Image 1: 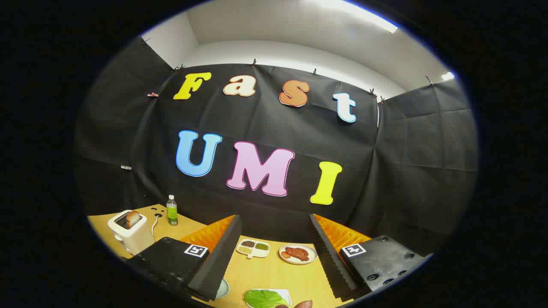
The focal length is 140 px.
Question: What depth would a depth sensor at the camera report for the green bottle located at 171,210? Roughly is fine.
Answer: 0.54 metres.

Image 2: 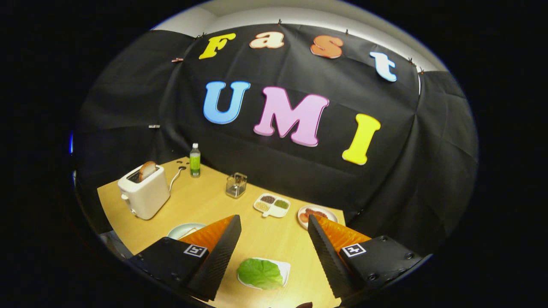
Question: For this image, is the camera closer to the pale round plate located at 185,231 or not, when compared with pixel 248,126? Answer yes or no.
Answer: Yes.

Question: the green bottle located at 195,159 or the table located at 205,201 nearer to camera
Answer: The table.

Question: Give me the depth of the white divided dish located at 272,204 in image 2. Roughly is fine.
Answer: 0.61 metres.

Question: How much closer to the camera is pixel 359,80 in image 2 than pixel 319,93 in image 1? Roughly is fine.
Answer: 0.28 metres.

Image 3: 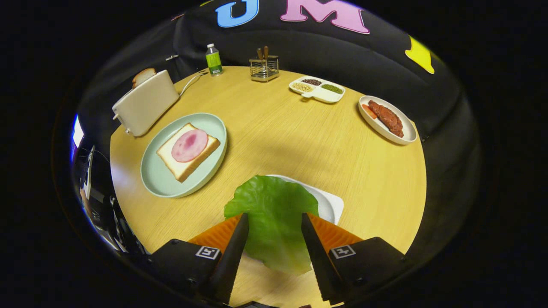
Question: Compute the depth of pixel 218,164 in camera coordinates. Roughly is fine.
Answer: 0.20 metres.

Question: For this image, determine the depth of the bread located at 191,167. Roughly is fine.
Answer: 0.20 metres.

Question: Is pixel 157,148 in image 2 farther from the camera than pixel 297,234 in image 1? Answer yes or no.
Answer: Yes.

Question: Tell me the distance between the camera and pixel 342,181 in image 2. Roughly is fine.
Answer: 0.72 metres.

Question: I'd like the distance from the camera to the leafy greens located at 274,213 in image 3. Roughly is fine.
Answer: 0.16 metres.

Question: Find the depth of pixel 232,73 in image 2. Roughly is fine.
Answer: 0.66 metres.

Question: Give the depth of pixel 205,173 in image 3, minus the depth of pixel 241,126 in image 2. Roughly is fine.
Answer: -0.55 metres.

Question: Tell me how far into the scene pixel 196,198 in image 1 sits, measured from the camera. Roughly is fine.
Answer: 0.74 metres.

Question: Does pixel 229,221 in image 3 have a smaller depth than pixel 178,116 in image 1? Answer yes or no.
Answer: Yes.

